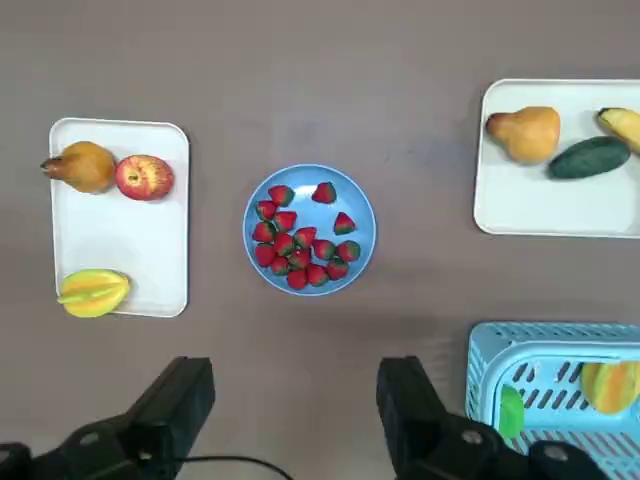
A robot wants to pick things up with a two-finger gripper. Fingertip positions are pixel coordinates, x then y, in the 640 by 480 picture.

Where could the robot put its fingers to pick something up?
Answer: [[145, 148], [147, 206]]

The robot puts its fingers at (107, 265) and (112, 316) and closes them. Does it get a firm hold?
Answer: Yes

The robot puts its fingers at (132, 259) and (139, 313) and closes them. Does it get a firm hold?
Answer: No

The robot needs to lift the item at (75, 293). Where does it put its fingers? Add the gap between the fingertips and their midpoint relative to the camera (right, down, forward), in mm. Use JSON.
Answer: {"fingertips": [[95, 262], [98, 318]], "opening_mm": 89, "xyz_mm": [-351, 73, 596]}

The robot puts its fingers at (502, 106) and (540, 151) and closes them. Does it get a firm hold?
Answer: No

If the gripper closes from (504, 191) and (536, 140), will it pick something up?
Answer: No

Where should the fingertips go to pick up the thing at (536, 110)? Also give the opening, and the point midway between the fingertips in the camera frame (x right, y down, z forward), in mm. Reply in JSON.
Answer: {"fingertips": [[511, 105], [525, 170]], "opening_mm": 90, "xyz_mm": [268, -145, 526]}

